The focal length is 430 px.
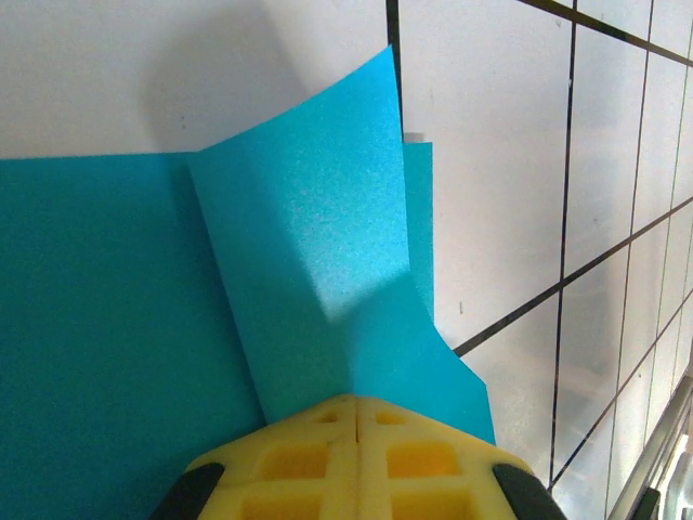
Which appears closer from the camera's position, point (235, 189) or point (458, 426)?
point (235, 189)

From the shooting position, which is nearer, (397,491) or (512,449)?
(397,491)

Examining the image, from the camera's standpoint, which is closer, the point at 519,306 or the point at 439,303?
the point at 439,303

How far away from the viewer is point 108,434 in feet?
0.20

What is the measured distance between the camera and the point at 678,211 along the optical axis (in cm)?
32.8

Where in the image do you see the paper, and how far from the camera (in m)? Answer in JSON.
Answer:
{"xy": [314, 238], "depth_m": 0.076}

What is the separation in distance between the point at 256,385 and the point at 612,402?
0.27 meters

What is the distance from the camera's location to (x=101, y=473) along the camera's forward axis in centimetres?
6.1

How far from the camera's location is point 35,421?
0.179 ft

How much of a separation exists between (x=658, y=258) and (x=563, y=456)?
0.578 ft

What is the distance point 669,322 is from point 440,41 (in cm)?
38.1

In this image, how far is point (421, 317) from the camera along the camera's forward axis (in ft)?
0.34

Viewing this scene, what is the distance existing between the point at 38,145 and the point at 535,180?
0.462ft

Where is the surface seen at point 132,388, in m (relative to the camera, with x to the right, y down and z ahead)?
(-0.031, 0.018, 0.062)

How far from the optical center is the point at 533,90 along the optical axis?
0.14m

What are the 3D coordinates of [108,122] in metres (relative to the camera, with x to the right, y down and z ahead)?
(-0.031, -0.018, 0.056)

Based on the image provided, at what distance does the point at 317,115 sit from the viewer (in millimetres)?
74

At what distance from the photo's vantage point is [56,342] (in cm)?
5.4
